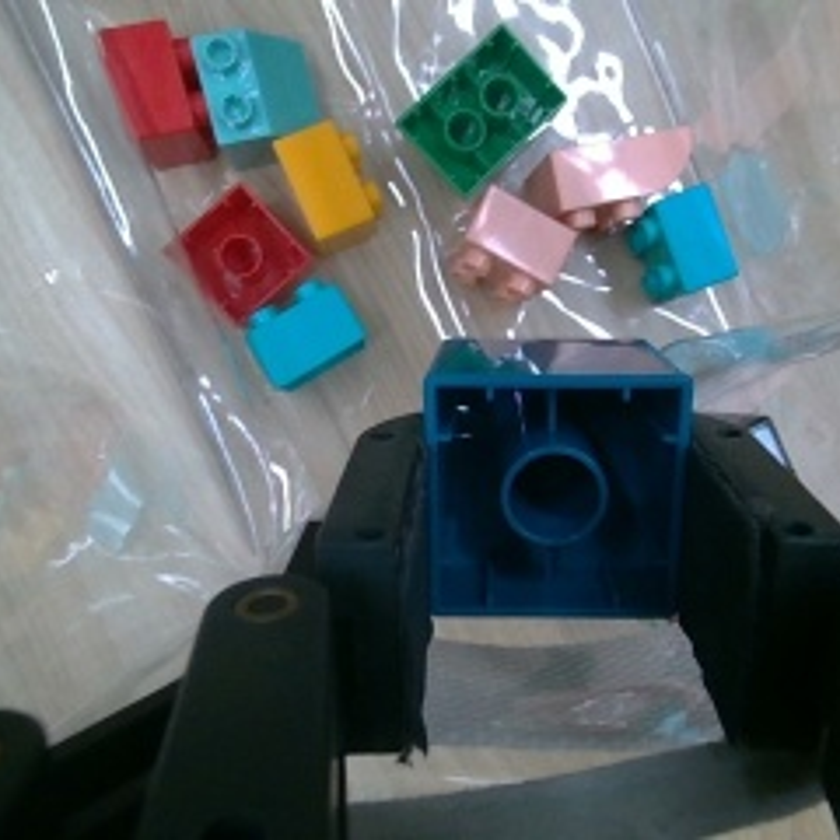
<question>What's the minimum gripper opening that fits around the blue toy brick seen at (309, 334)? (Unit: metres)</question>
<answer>0.030</answer>
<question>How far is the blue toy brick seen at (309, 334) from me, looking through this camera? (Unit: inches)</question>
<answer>9.0</answer>
